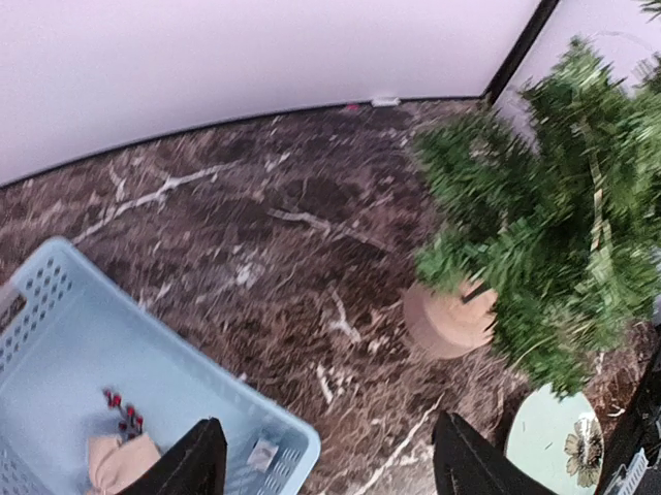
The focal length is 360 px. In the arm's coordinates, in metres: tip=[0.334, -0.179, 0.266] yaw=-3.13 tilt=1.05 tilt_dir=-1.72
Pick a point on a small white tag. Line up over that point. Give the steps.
Small white tag: pixel (264, 451)
Going straight down, the gripper lands at: (261, 456)
Gap right in the image ~ 0.002 m
Gap up in the image ~ 0.005 m
Image right, in the arm's axes = (cos(yaw), sin(yaw)) = (cos(-3.13), sin(-3.13)) = (-1.000, -0.012)
Image up, in the arm's axes = (-sin(yaw), cos(yaw)) = (0.012, -1.000)
Move = gap right * image right + gap up * image up = 0.002 * (-1.000, -0.012) + 0.005 * (0.012, -1.000) = (-0.002, -0.005) m
New position = tip + move = (0.334, -0.179) + (-0.002, -0.005) = (0.332, -0.184) m
Length of the move = sqrt((-0.002)**2 + (-0.005)**2) = 0.005 m
Lined up already (within 0.02 m)? 0.005 < 0.02, so yes
